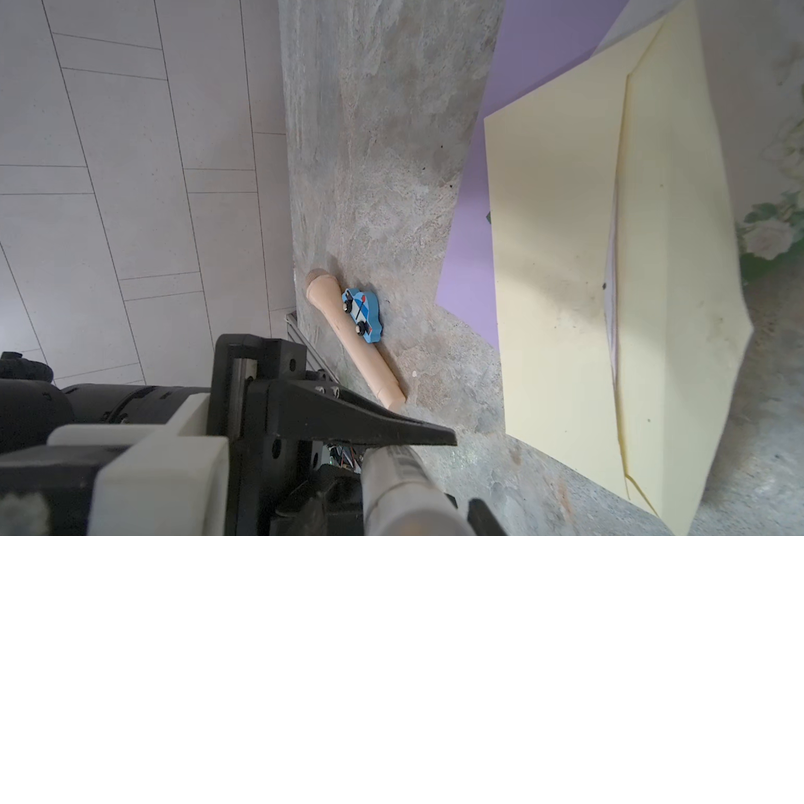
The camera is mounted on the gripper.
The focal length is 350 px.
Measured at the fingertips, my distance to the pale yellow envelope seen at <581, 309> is 0.164 meters.
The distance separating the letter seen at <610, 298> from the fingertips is 0.161 meters.
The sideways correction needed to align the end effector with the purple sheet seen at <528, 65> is 0.087 meters to the right.
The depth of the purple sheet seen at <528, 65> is 0.210 meters.
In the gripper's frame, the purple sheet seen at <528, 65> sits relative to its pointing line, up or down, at 0.121 meters up.
